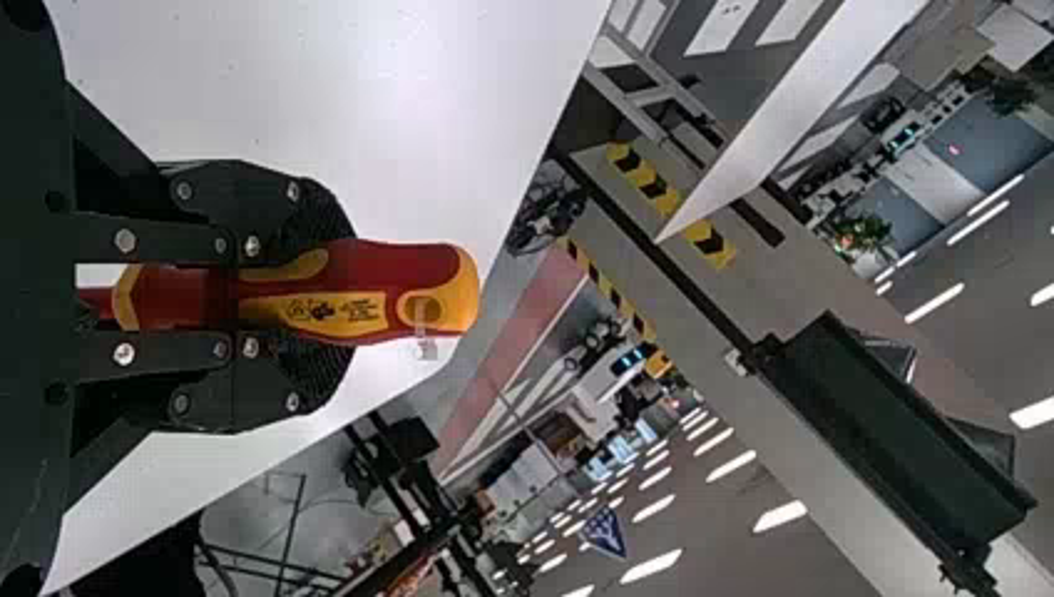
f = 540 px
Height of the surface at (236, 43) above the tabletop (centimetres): 0.0
